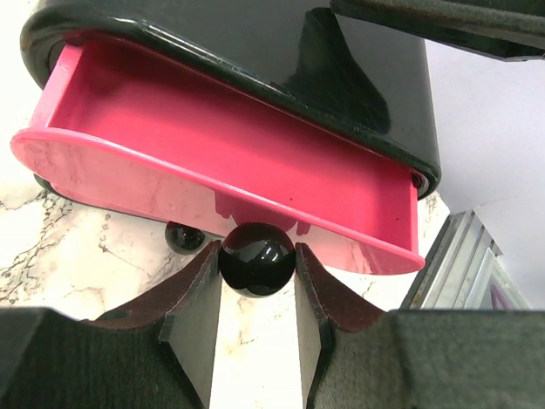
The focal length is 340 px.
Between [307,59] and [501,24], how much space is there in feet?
0.225

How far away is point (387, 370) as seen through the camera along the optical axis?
3.6 cm

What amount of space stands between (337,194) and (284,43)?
0.288ft

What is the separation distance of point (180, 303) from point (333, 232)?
73mm

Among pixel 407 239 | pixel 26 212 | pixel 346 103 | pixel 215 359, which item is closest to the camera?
pixel 346 103

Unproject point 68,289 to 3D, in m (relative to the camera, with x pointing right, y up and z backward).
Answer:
(-0.137, -0.058, -0.228)

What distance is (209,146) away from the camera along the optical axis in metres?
0.160

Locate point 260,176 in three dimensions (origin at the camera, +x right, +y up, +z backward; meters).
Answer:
(-0.006, 0.014, -0.170)

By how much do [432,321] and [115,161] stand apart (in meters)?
0.101

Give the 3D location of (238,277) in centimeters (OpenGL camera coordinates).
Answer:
(-1.3, -2.7, -12.7)

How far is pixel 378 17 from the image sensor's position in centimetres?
14.5

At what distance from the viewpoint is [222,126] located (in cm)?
16.7

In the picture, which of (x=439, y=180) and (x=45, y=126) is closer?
(x=45, y=126)

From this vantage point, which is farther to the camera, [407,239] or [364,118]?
[407,239]

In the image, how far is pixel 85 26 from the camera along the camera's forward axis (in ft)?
0.329

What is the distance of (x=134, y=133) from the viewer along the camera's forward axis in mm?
144

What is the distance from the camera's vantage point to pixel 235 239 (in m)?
0.130

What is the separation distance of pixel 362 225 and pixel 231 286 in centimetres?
9.2

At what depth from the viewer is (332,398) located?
0.209 ft

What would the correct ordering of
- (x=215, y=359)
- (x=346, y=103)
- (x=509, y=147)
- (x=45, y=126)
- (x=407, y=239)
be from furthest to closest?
1. (x=509, y=147)
2. (x=215, y=359)
3. (x=407, y=239)
4. (x=346, y=103)
5. (x=45, y=126)

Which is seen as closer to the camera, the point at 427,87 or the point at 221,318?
the point at 427,87

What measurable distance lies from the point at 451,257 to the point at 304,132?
1.284 feet

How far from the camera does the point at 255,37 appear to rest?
0.409 feet
